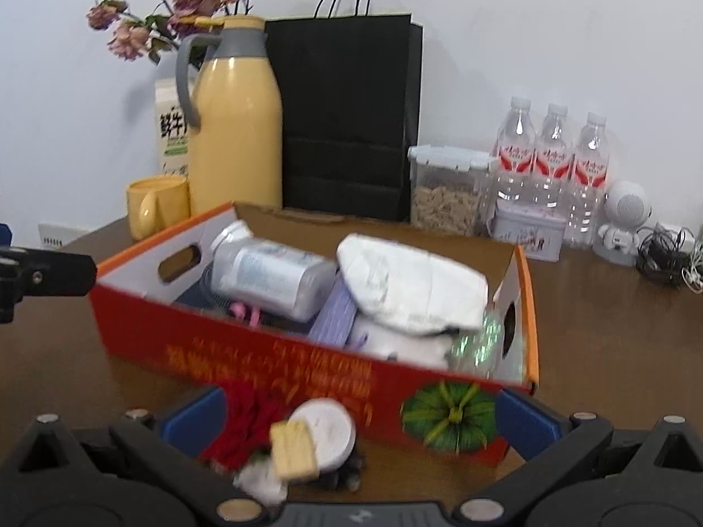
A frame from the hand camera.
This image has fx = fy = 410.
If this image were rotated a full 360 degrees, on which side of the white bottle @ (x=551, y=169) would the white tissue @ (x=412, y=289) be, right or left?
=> Left
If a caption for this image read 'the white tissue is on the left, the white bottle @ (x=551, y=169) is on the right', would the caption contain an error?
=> No
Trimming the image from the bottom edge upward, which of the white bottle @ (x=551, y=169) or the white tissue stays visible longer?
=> The white bottle
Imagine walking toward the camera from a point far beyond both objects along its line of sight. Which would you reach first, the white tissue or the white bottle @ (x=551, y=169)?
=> The white bottle
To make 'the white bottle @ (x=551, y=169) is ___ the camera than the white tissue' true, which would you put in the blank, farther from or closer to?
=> Farther from
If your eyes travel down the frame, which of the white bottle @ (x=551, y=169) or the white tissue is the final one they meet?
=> The white tissue
